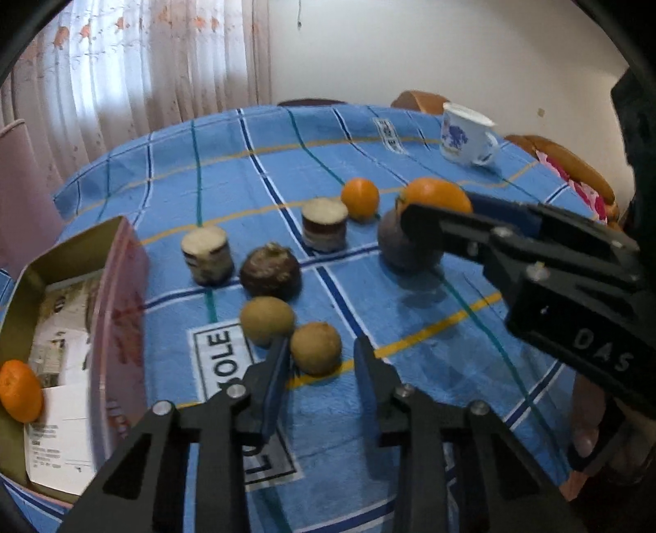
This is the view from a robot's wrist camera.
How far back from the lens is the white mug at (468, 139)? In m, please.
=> about 0.318 meters
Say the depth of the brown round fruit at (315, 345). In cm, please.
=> about 10.9 centimeters
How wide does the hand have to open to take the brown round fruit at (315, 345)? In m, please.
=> about 0.024 meters
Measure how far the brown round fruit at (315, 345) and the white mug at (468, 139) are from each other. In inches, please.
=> about 16.5 inches
